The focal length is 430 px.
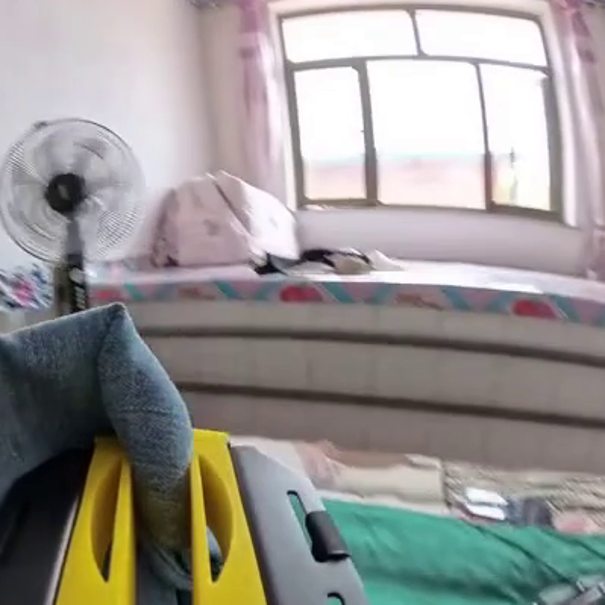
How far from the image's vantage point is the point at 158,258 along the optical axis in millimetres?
2892

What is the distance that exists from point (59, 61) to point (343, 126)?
2448mm

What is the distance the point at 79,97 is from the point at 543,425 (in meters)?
2.877

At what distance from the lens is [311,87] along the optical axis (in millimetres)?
3920

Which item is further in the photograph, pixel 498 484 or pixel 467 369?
pixel 467 369

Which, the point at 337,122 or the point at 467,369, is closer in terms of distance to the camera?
the point at 467,369

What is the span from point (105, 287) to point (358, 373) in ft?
3.970

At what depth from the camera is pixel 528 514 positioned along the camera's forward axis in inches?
31.23

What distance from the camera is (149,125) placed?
2.935 metres

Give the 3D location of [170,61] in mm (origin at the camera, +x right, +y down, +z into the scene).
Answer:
(-918, -2050, 3277)

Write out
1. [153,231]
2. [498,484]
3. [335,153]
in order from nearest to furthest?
1. [498,484]
2. [153,231]
3. [335,153]

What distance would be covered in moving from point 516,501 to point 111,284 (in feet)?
5.900

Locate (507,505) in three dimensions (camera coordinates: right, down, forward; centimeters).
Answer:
(46.9, 39.1, 82.7)

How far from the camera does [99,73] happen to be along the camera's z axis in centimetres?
245.6

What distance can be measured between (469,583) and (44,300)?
1.922 meters

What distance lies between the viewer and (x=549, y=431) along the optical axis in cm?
159.9

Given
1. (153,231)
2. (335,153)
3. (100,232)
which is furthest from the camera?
(335,153)

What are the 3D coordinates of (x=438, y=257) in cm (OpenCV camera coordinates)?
(114.0, -41.2, 365.1)

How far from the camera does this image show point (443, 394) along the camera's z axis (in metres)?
1.674

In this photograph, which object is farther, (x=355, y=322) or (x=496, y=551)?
(x=355, y=322)

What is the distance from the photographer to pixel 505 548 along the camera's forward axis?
670mm

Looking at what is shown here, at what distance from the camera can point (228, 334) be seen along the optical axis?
1812mm

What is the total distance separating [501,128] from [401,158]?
965 millimetres
